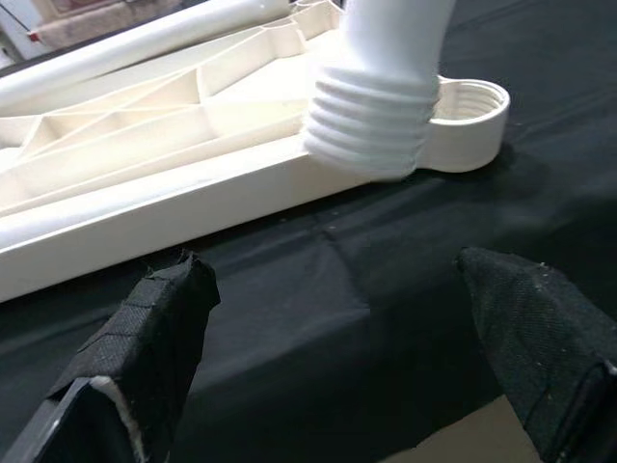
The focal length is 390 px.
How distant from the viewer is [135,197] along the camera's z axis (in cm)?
18.0

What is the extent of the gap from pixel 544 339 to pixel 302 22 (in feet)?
1.141

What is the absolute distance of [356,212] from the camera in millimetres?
189

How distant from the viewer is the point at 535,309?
0.073 m

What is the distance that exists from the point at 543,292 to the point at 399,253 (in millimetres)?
96

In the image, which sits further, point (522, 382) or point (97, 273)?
point (97, 273)

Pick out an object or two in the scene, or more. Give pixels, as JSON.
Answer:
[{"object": "corner socket", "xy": [469, 100]}]

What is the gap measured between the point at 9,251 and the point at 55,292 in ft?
0.098

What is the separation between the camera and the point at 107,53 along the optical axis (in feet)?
1.149

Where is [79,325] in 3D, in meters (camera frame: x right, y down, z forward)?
(-0.104, 0.042, 0.174)

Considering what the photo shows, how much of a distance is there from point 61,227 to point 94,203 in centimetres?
1.8

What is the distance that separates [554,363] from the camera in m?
0.068

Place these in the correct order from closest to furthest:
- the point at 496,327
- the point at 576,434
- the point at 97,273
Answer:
the point at 576,434 → the point at 496,327 → the point at 97,273

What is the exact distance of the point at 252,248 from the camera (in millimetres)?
186

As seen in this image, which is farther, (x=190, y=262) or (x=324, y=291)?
(x=324, y=291)

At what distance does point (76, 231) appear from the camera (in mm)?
169

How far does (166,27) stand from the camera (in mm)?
356

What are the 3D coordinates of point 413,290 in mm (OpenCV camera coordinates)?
(40, 24, 157)
